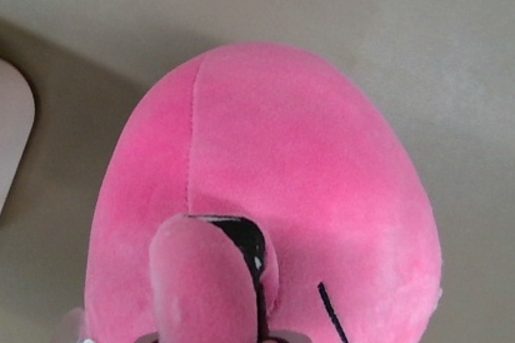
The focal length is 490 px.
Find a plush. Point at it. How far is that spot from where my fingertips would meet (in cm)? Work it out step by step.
Where the fingertips would meet: pixel (228, 309), depth ~ 16.4 cm
Plush: pixel (203, 313), depth ~ 11.5 cm
Forward = object depth - fingertip depth = 11.5 - 16.4 = -4.9 cm
Right of the fingertips ~ -0.3 cm
Down from the fingertips ~ -1.7 cm
Total distance = sqrt(forward**2 + right**2 + down**2) = sqrt((-4.9)**2 + (-0.3)**2 + (-1.7)**2) = 5.2 cm
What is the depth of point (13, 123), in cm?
39.7
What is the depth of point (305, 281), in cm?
18.6
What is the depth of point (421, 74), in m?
0.40
